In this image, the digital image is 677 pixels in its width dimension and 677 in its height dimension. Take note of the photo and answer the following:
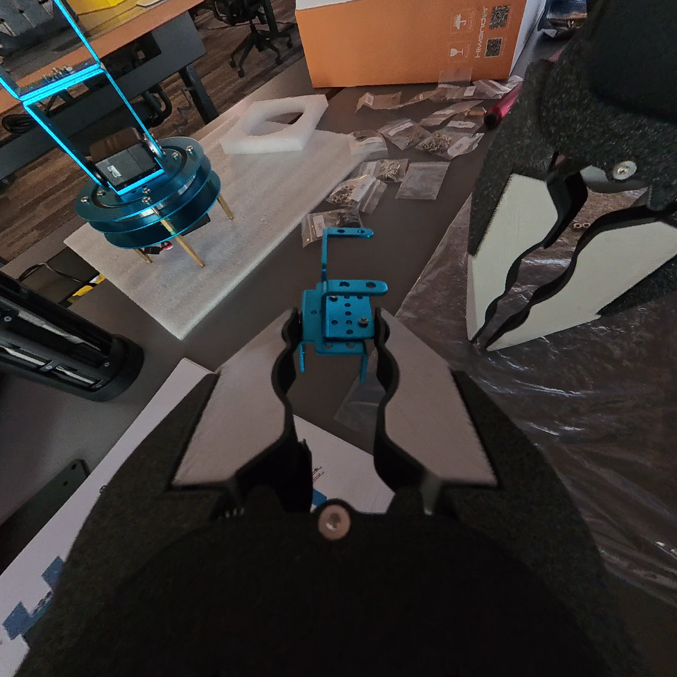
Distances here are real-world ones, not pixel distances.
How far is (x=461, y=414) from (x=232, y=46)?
15.525 feet

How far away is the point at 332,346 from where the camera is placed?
13.1cm

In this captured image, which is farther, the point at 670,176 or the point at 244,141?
the point at 244,141

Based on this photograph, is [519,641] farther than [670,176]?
No

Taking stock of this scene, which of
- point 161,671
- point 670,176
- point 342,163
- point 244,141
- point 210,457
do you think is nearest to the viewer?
point 161,671

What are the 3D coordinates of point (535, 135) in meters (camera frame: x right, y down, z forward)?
(0.074, -0.076, 0.107)

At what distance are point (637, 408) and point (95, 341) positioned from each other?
355 millimetres

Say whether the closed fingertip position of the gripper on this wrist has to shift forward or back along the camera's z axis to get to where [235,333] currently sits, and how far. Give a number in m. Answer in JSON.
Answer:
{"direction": "forward", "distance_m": 0.090}

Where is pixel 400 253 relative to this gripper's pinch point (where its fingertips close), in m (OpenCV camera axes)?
(0.054, -0.060, 0.095)

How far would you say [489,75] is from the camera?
1.143 ft

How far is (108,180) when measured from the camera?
0.744ft

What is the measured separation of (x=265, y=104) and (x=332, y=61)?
11.5 centimetres

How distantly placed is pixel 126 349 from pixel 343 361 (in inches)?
7.17

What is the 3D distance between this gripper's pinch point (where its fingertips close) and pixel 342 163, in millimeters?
254

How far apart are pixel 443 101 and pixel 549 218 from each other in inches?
13.40

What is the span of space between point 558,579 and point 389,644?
0.103 feet

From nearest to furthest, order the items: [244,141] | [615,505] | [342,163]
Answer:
[615,505] → [342,163] → [244,141]

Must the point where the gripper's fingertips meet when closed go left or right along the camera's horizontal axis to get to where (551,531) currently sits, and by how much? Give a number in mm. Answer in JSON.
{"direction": "right", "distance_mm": 41}

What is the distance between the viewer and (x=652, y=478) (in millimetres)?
142

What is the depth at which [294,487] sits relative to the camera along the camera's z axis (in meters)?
0.17

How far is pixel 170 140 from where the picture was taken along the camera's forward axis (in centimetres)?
27.5

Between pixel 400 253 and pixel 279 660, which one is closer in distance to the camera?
pixel 279 660

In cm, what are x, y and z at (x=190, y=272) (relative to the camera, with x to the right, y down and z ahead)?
(-14.9, -6.6, 28.6)

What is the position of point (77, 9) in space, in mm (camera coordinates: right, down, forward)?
(-936, -1182, 1020)

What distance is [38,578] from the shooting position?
6.76 inches

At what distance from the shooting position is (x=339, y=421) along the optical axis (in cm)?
18.8

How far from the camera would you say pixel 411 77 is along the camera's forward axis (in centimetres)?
38.4
